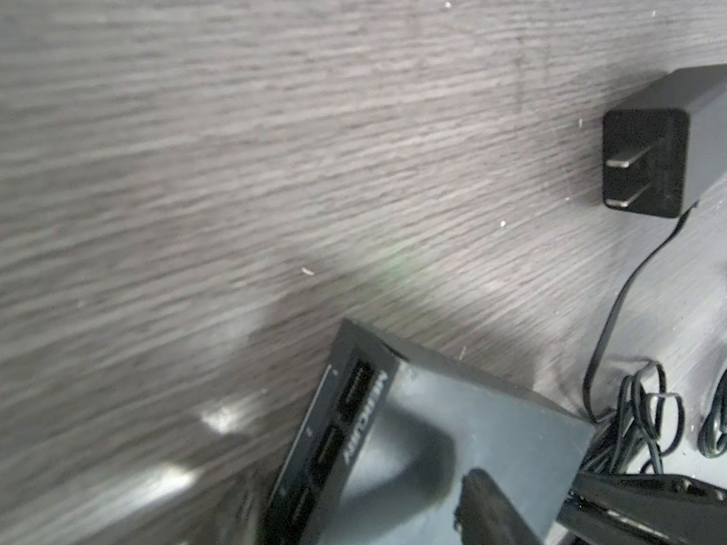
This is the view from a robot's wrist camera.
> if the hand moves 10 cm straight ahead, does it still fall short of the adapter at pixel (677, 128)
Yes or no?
No
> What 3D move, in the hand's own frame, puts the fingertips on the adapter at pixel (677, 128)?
Right 10.0 cm, up 6.7 cm, forward 6.7 cm
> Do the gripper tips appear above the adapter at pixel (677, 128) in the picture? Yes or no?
No
